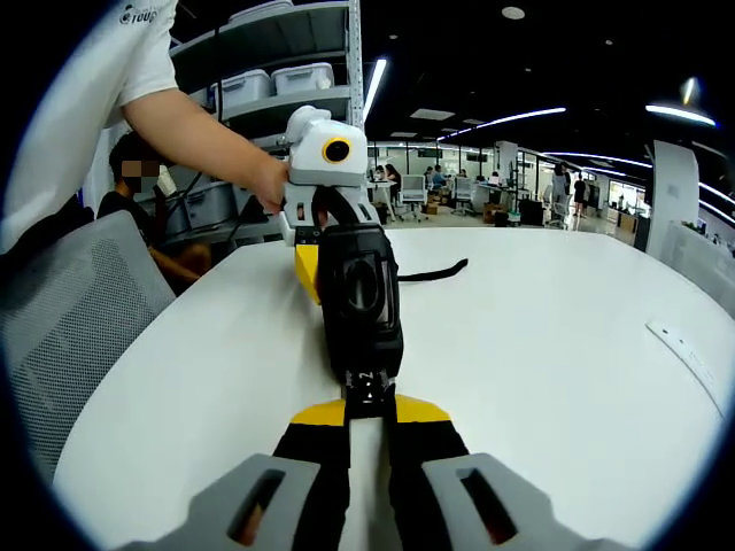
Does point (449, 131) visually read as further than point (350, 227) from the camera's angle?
Yes

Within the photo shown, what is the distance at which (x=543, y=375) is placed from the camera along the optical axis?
12.3cm

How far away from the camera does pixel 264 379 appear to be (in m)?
0.141

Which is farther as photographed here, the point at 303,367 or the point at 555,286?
the point at 555,286

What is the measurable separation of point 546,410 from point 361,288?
0.427 feet

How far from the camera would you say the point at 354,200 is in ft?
0.764

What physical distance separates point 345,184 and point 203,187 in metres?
1.264

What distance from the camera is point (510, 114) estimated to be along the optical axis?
3402mm

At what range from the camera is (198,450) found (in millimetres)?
83

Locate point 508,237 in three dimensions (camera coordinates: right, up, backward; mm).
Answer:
(288, 98, -447)

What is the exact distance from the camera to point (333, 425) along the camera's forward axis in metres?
0.080

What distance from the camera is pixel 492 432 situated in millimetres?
97

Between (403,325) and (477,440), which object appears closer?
(477,440)

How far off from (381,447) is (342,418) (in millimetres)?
33

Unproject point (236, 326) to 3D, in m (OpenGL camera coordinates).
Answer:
(-0.125, -0.040, -0.198)

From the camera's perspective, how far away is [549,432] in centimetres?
8.6

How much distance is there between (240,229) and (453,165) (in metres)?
5.551

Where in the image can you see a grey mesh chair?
(80,333)
